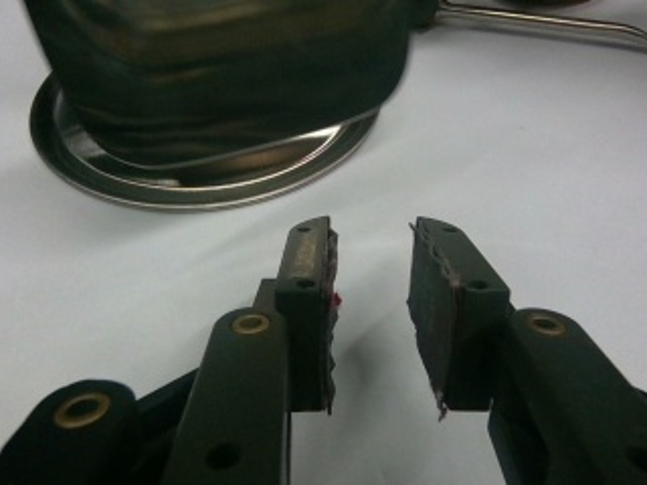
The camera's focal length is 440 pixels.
What's the z-distance of the point at (219, 354) from the camera? Give it in millimetres. Answer in JSON.
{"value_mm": 60}

distance from camera to the point at (453, 87)? Give it in millimetres. Answer in JSON.
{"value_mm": 198}

Between the point at (11, 235) and the point at (381, 298), what's the distance? Give it in millimetres. Answer in JSON.
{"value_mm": 120}

How far off is the point at (623, 83) from whoever took this picture? Give it in millimetres. Answer in JSON.
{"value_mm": 203}

What is the distance between the camera and the point at (21, 57)? Give it in millimetres. Answer in JSON.
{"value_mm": 207}

Need the closer of the point at (536, 176) and the point at (381, 298) to the camera. Answer in JSON.
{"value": "point at (381, 298)"}

I want to know how far the point at (21, 57) is from the point at (536, 176). Give it in millimetres. Answer in JSON.
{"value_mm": 236}

